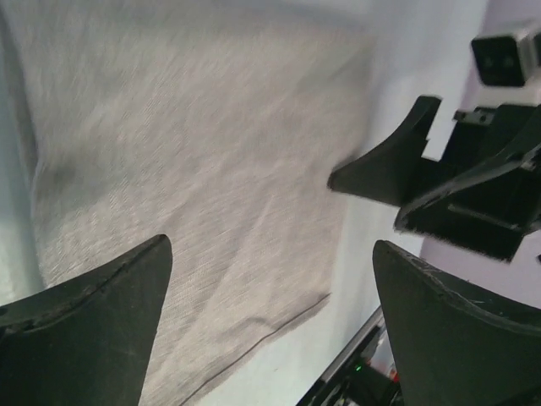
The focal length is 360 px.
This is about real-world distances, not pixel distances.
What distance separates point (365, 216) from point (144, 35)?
1.040 ft

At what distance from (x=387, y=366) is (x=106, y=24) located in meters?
0.802

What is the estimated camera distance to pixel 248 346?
0.305m

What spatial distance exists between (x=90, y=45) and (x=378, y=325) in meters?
0.627

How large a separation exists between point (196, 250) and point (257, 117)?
87 mm

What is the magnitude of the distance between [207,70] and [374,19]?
0.171 m

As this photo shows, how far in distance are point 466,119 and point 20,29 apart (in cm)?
29.9

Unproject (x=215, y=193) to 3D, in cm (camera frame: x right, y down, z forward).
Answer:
(-3.1, -0.6, 21.1)

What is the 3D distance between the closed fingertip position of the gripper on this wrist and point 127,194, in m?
0.071

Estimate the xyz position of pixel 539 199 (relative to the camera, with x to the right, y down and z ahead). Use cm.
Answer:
(16.5, -0.2, 21.9)

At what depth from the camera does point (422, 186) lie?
31.0 centimetres

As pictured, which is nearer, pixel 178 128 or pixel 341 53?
pixel 178 128

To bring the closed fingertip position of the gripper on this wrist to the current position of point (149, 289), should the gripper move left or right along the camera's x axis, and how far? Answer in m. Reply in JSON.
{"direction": "left", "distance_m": 0.042}

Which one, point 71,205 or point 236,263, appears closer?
point 71,205

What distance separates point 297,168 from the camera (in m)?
0.267

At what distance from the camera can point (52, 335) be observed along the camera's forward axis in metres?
0.072

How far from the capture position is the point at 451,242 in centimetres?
22.5

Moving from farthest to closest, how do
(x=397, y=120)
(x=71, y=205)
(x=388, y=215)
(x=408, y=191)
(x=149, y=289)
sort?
(x=388, y=215) → (x=397, y=120) → (x=408, y=191) → (x=71, y=205) → (x=149, y=289)

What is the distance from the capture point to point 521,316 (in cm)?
7.0

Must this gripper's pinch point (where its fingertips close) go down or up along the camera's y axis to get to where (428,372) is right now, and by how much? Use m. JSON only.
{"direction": "down", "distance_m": 0.027}

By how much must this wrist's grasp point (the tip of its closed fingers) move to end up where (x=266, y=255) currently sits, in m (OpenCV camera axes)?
(-0.003, 0.022, 0.127)

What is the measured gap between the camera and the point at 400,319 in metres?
0.117

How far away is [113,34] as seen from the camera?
138 millimetres

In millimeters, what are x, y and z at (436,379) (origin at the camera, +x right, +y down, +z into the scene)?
(42, 45, 91)

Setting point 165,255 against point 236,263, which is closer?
point 165,255

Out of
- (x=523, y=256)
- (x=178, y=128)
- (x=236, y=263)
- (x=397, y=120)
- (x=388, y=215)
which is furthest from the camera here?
(x=523, y=256)

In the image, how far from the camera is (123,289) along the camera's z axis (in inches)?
4.13
